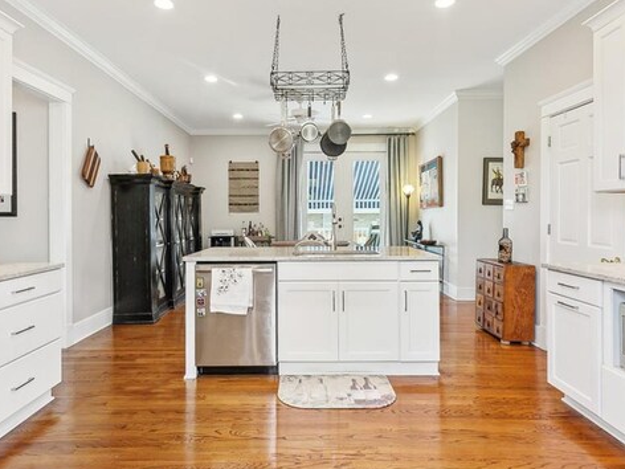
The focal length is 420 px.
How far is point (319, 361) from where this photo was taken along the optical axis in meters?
3.21

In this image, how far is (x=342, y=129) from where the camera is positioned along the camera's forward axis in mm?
3619

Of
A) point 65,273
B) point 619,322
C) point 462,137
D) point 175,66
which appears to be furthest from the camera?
point 462,137

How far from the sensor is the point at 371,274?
3.19m

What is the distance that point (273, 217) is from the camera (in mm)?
7907

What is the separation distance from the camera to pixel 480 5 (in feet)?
10.6

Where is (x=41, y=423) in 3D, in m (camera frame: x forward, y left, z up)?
(2.47, 1.59, -1.10)

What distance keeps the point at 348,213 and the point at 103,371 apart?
5421 millimetres

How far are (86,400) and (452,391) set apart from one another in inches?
97.1

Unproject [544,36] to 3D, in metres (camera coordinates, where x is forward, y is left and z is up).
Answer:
(3.71, -2.07, 1.77)

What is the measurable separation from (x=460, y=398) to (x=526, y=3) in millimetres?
2987

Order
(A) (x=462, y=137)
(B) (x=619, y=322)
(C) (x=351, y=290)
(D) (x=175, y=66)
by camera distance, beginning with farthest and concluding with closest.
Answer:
1. (A) (x=462, y=137)
2. (D) (x=175, y=66)
3. (C) (x=351, y=290)
4. (B) (x=619, y=322)

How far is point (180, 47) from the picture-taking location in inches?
155

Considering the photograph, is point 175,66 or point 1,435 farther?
point 175,66

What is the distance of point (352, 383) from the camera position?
3068 mm

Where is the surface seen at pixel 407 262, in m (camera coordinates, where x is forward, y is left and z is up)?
(3.20, -0.71, -0.21)

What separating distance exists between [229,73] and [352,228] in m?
4.09

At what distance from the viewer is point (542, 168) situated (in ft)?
12.6

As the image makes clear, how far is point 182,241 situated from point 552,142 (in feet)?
15.3

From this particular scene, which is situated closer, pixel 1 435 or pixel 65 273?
pixel 1 435

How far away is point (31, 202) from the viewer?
377 cm

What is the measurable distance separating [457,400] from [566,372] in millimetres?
673

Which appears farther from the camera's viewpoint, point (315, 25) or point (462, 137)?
point (462, 137)
